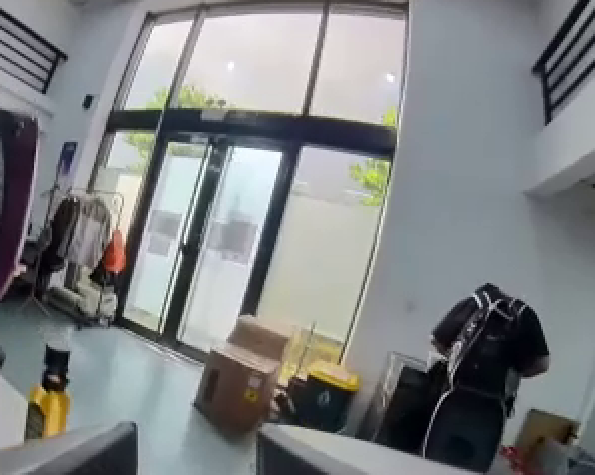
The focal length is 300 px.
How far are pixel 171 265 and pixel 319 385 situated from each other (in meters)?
2.021

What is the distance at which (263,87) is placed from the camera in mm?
3336

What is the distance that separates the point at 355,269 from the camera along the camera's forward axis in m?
2.881

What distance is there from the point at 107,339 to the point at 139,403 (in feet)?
4.061

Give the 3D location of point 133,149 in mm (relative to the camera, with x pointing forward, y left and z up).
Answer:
(3462, 2025, 1207)

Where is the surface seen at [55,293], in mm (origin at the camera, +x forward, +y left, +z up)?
(2911, 2982, -649)

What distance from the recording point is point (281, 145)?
3194 mm

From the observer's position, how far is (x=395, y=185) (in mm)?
2723

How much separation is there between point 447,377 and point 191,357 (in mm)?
2391

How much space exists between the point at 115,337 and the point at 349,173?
298.4cm

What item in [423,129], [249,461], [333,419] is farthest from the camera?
[423,129]

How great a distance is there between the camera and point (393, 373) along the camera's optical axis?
5.957 feet

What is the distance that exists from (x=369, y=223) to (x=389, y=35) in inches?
84.36

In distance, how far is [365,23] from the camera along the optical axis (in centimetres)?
328.4

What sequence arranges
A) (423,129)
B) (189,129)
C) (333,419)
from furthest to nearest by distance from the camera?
(189,129)
(423,129)
(333,419)

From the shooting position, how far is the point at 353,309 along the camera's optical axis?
2804mm

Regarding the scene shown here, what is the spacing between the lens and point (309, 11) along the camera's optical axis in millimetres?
3430

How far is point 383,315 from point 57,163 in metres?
4.310

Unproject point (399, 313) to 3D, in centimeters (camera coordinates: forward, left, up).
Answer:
(250.3, -85.2, -59.7)

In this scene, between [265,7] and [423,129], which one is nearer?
[423,129]

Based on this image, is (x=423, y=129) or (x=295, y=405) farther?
(x=423, y=129)

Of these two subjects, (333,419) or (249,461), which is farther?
(333,419)

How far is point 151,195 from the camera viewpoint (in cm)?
330.3
